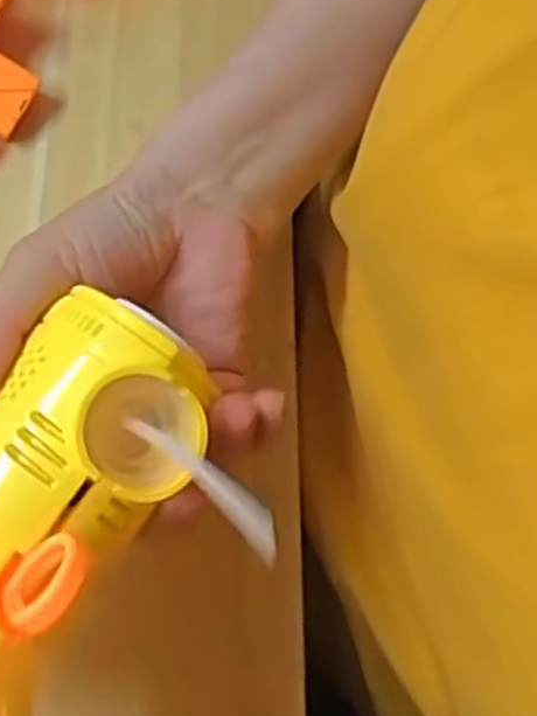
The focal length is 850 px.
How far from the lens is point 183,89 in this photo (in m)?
0.406

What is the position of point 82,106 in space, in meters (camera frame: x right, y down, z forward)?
(-0.089, -0.121, 0.389)

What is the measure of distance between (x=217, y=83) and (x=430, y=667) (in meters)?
0.213

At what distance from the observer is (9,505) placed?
0.710 ft

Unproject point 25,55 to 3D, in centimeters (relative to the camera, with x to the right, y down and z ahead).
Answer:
(-11.9, -14.8, 38.9)

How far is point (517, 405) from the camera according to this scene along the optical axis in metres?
0.235

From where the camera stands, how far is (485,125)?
0.763 ft

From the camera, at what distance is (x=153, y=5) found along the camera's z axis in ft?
1.371

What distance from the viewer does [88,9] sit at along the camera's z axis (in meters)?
0.408

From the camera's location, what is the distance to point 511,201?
0.752 feet

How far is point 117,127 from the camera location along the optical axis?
1.282ft

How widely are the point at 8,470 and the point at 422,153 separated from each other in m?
0.147

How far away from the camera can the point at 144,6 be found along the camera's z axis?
1.368 feet

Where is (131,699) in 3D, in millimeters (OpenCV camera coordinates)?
(-49, 114, 308)

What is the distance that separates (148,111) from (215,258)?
147mm
